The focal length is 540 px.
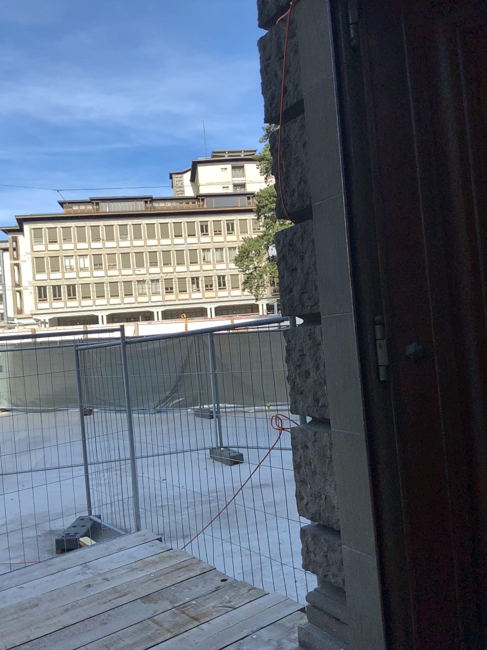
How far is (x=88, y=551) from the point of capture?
427cm

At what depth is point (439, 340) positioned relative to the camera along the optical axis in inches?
70.9

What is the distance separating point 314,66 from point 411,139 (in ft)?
2.19

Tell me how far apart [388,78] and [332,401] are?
1.33 m

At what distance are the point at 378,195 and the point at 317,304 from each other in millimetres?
669

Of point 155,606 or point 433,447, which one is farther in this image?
point 155,606

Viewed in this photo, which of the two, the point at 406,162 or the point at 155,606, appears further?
the point at 155,606

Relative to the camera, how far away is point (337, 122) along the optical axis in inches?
79.6

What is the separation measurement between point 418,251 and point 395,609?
1261mm

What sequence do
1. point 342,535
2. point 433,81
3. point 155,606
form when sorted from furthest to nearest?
point 155,606
point 342,535
point 433,81

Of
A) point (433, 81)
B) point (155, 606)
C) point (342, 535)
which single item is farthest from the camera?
point (155, 606)

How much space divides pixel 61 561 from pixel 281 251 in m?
3.02

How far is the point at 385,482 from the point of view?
6.31 feet

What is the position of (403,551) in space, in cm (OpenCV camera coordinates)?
(56, 81, 188)

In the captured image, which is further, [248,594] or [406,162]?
[248,594]

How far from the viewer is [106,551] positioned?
4.21 m

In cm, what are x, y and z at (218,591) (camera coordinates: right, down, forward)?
(-16, 175, 345)

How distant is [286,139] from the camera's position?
267 cm

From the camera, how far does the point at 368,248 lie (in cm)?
196

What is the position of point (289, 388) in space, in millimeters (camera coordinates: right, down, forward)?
(233, 351, 2689)

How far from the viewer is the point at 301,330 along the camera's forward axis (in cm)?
255

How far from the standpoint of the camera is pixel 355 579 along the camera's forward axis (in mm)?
2361

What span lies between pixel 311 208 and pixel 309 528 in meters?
1.56
